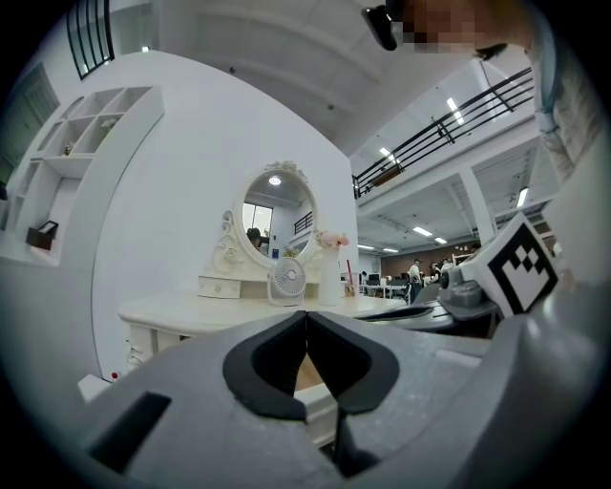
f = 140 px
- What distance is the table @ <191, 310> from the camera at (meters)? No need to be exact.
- 0.29 metres
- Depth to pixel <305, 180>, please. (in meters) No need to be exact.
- 0.94 metres
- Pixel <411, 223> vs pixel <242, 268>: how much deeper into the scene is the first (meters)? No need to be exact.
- 4.00 metres
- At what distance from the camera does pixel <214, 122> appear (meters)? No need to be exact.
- 0.72 metres
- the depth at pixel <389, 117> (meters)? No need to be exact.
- 2.89 metres
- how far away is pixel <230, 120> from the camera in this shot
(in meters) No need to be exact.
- 0.78 metres
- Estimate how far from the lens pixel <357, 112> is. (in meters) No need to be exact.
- 3.60 metres
